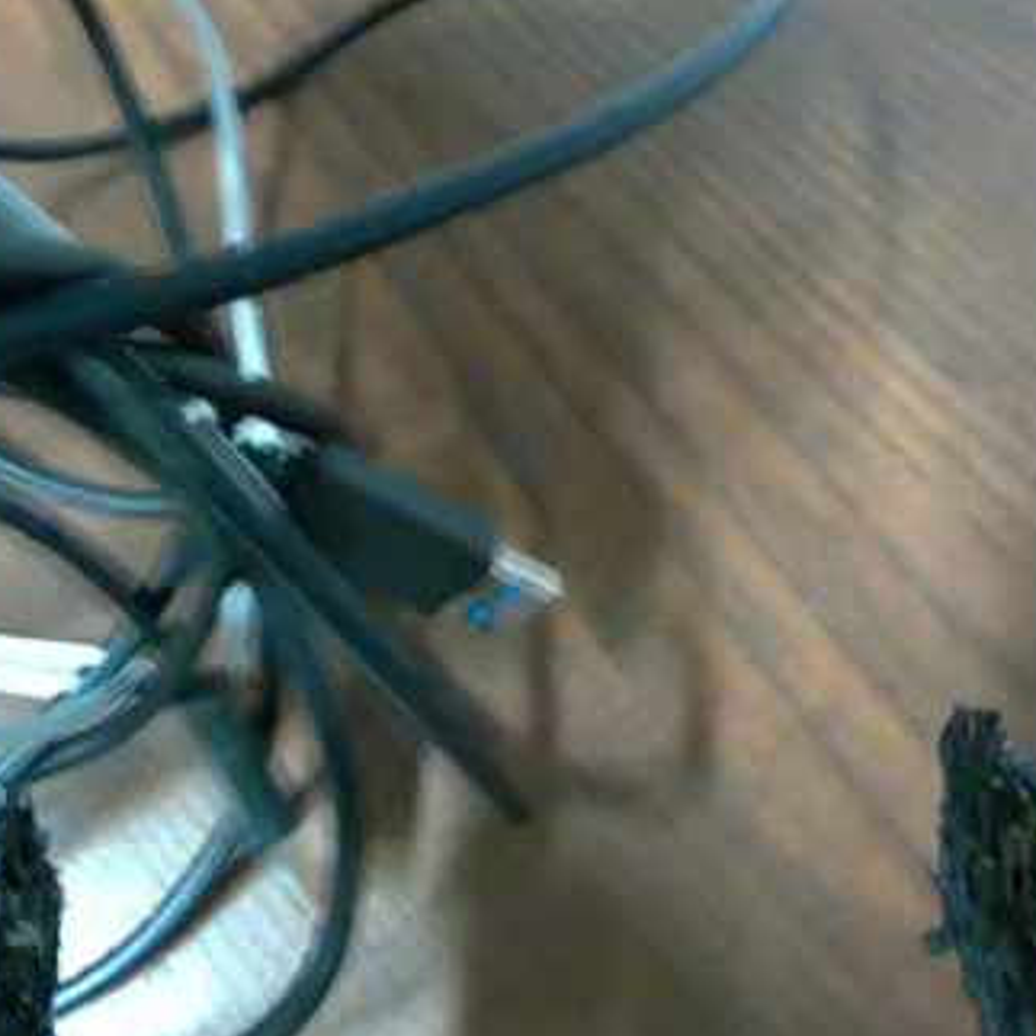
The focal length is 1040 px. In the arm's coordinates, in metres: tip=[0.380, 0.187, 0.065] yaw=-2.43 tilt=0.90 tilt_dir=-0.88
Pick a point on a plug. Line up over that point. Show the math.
Plug: pixel (389, 530)
Going straight down, the gripper lands at: (445, 933)
Offset right in the picture ~ -0.008 m
Offset up in the picture ~ 0.040 m
Picture right, in the arm's axes = (cos(yaw), sin(yaw)) = (cos(-2.43), sin(-2.43)) = (-0.757, -0.653)
Picture up, in the arm's axes = (-sin(yaw), cos(yaw)) = (0.653, -0.757)
Move = offset right * picture right + offset up * picture up = -0.008 * (-0.757, -0.653) + 0.040 * (0.653, -0.757) = (0.032, -0.025) m
New position = tip + move = (0.380, 0.187) + (0.032, -0.025) = (0.412, 0.162) m
Distance to move = sqrt(0.032**2 + (-0.025)**2) = 0.041 m
Lined up to begin with (within 0.02 m)? 0.041 >= 0.02, so no
